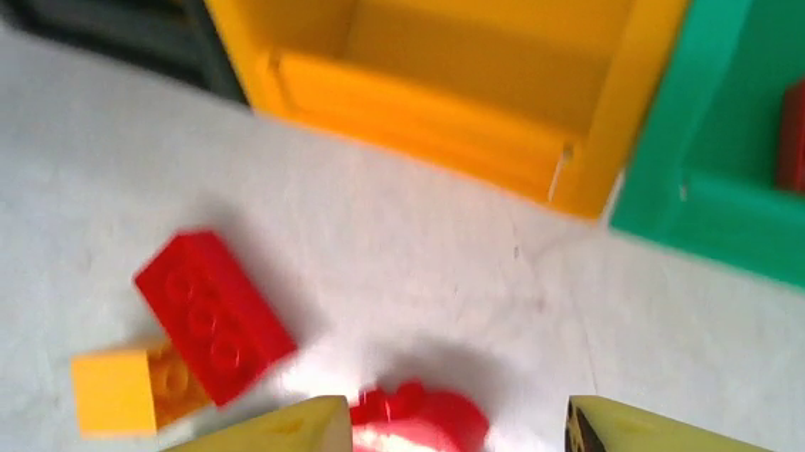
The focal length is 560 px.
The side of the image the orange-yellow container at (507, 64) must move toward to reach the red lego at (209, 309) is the left.
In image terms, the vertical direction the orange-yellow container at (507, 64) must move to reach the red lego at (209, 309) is down.
